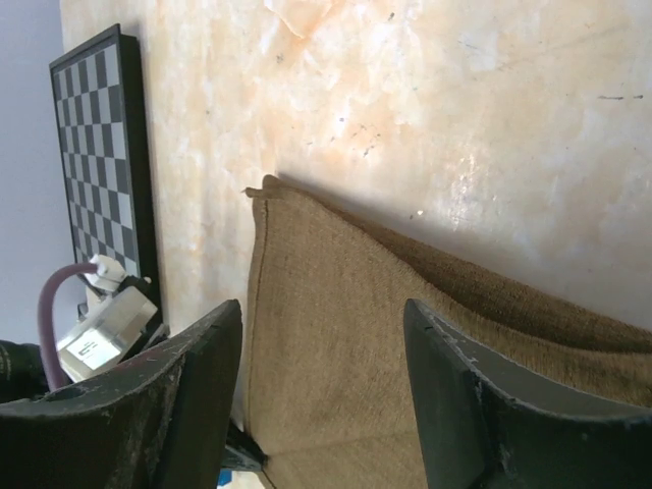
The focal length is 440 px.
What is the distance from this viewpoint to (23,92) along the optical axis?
0.663 meters

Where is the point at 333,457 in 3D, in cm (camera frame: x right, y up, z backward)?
(0.5, -13.2, -27.1)

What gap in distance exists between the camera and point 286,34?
25.6 centimetres

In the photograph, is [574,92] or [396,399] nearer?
[574,92]

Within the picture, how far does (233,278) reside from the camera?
35.0cm

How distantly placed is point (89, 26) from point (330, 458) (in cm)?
56.8

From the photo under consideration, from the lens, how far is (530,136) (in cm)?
15.9

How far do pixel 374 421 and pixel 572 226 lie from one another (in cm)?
14.4

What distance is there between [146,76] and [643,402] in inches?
17.75

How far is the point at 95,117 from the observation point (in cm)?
49.9

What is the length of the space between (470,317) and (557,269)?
0.124 feet

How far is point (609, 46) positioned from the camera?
13.6cm

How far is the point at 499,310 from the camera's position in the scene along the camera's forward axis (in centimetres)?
17.0

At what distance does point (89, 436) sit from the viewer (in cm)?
5.4

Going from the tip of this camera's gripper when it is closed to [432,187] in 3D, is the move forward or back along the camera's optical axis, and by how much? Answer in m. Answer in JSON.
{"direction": "forward", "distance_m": 0.046}

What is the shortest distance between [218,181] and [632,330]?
0.939 ft

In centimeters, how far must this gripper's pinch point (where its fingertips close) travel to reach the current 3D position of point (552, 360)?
8.4

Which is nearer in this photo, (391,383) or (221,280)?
(391,383)

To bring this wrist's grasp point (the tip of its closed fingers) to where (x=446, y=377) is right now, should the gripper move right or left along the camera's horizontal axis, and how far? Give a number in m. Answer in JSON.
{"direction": "right", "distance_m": 0.027}

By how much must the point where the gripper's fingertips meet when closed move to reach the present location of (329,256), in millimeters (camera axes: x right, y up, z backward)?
(3, 15, -97)

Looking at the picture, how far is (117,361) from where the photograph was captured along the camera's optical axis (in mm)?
274

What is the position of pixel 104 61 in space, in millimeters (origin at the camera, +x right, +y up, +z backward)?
(-224, 185, -447)

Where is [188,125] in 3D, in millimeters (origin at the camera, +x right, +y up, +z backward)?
(-115, 99, -371)

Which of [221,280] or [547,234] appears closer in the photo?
[547,234]

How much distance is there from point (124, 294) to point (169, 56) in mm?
219

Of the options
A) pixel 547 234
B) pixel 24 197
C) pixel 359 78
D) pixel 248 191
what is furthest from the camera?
pixel 24 197

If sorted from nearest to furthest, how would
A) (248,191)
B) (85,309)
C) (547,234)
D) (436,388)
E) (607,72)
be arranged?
1. (436,388)
2. (607,72)
3. (547,234)
4. (248,191)
5. (85,309)
